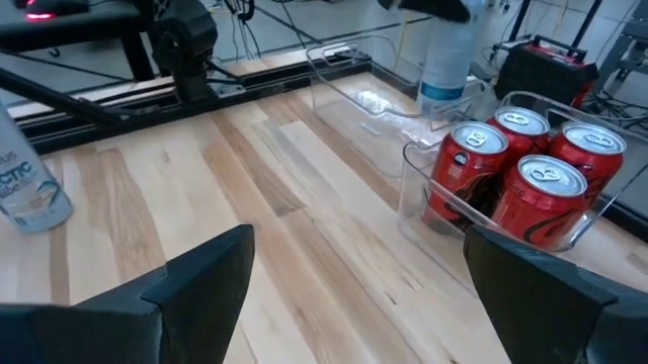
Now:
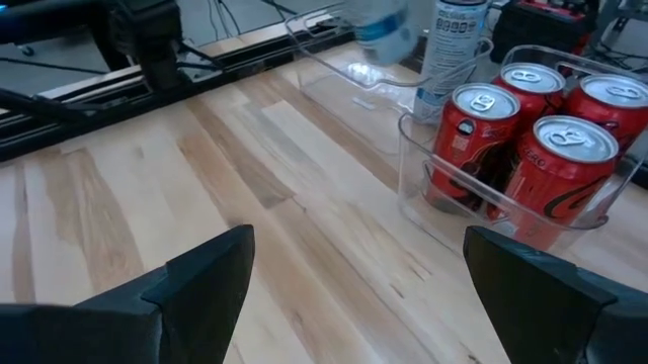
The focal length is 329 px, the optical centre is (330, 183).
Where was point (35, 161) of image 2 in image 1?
[72, 156]
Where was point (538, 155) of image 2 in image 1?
[519, 187]
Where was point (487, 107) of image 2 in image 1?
[480, 143]
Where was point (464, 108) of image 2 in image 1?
[460, 142]
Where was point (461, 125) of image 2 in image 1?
[456, 156]
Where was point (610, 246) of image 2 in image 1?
hidden
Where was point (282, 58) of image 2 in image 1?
[301, 82]
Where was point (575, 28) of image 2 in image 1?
[577, 75]
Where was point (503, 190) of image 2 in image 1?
[490, 215]
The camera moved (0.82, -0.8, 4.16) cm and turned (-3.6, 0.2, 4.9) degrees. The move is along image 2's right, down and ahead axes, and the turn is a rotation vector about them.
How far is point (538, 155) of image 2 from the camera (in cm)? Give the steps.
In image 1: (519, 187)
Lens distortion: small
Corrected for the turn = (519, 187) rotated by (3.6, -0.2, -4.9) degrees = (517, 150)
Parallax in x = 517 - 538 = -21 px
Pixels from centre = 517 - 330 = 187 px
Depth = (focal length * move right - pixels from centre * move ahead) / parallax = (329 * 0.82 - 187 * 4.16) / (-21) = (269.78 - 777.92) / (-21) = -508.14 / (-21) = 24.2 cm
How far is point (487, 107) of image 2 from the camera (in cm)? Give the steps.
In image 1: (480, 143)
Lens distortion: small
Corrected for the turn = (480, 143) rotated by (3.6, -0.2, -4.9) degrees = (475, 109)
Parallax in x = 475 - 487 = -12 px
Pixels from centre = 475 - 330 = 145 px
Depth = (focal length * move right - pixels from centre * move ahead) / parallax = (329 * 0.82 - 145 * 4.16) / (-12) = (269.78 - 603.2) / (-12) = -333.42 / (-12) = 27.8 cm
